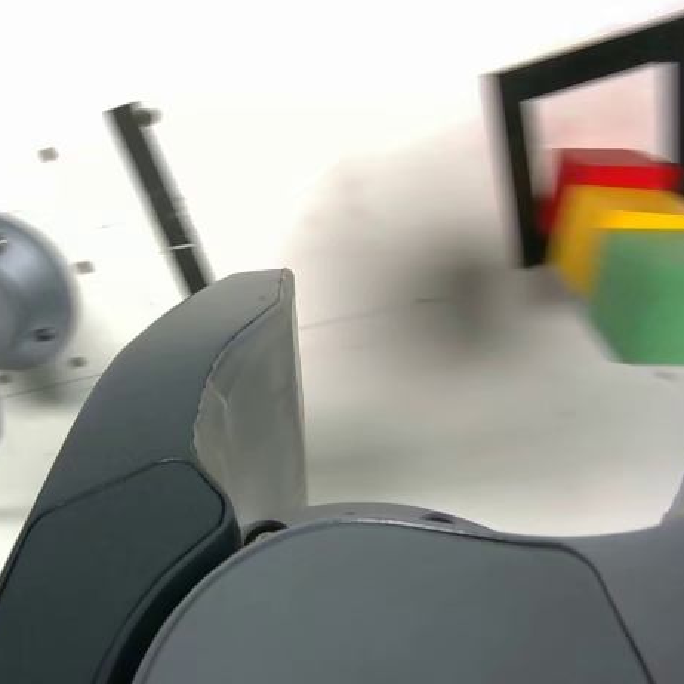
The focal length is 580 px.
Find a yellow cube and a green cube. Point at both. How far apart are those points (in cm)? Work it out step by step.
Yellow cube: at (595, 209), depth ≈ 23.8 cm
Green cube: at (674, 298), depth ≈ 19.6 cm
Difference in the image plane ≈ 3.9 cm
Depth difference = 23.8 - 19.6 = 4.2 cm
Total distance = √(difference in the image plane² + depth difference²) = √(3.9² + 4.2²) = 5.7 cm
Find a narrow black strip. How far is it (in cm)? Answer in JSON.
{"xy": [129, 120], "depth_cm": 30.3}
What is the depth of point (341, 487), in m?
0.41
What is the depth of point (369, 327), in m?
0.35
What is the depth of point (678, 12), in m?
0.26
